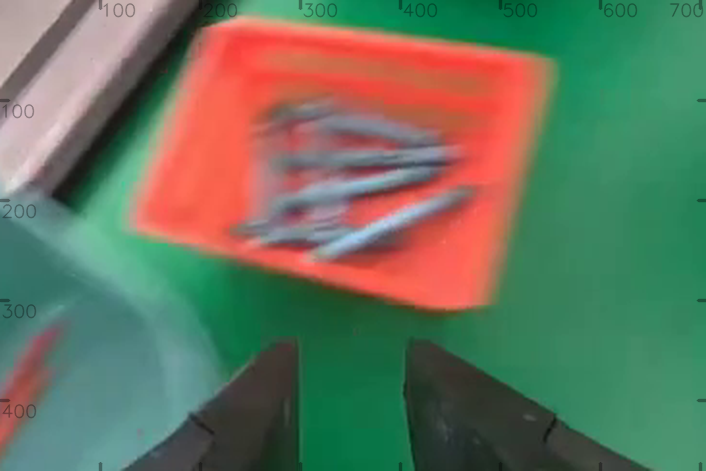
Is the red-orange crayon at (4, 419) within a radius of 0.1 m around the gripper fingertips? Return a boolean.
false
